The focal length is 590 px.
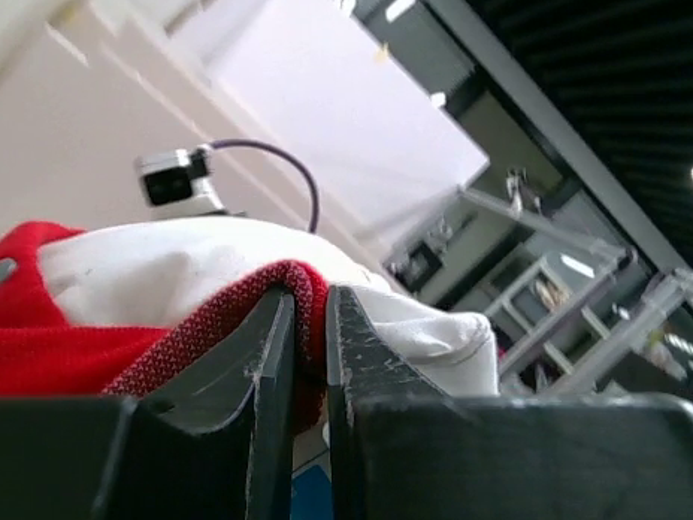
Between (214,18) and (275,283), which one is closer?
(275,283)

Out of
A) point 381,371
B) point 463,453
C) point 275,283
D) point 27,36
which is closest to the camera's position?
point 463,453

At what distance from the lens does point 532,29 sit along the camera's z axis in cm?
360.2

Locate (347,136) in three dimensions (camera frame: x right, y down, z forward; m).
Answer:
(0.003, -0.487, 2.287)

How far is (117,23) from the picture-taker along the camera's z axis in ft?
3.280

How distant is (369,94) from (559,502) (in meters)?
2.338

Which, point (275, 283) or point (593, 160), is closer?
point (275, 283)

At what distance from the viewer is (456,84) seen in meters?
4.104

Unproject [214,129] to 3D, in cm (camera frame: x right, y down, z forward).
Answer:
(-23.1, -22.9, 100.7)

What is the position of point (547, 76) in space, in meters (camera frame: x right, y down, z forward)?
(1.383, -1.260, 3.967)

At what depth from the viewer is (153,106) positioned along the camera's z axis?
0.900 m

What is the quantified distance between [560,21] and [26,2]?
10.161 feet

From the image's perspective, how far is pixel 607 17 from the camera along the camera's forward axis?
2.813 metres

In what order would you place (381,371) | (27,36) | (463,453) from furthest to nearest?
(27,36)
(381,371)
(463,453)

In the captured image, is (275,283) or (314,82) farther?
(314,82)

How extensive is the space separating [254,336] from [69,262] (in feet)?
0.455

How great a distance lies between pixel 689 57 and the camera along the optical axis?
257.8cm

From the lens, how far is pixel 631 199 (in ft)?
14.371

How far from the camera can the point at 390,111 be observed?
90.22 inches

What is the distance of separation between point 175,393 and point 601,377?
1.138 m

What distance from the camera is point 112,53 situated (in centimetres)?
97.9

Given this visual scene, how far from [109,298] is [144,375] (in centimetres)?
8.6

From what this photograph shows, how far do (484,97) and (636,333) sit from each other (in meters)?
3.408
